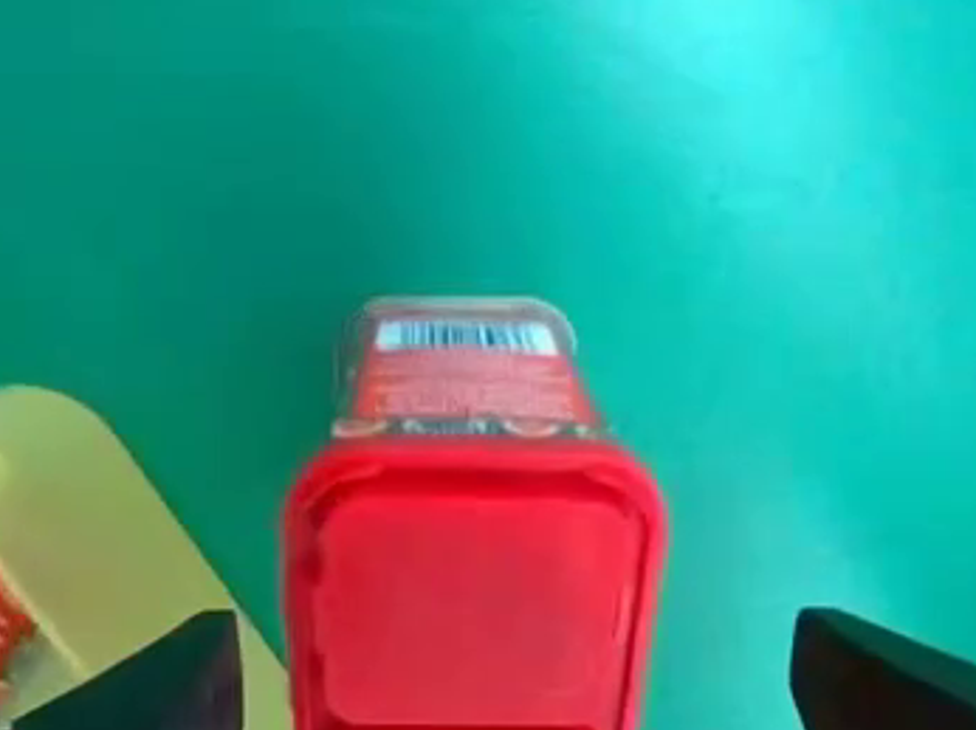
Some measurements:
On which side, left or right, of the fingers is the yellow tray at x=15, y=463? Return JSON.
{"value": "left"}
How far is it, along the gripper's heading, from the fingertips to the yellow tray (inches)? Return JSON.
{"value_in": 2.0}
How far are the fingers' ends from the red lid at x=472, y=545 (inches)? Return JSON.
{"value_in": 0.6}
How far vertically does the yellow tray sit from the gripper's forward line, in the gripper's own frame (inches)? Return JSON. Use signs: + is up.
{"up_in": 0.3}
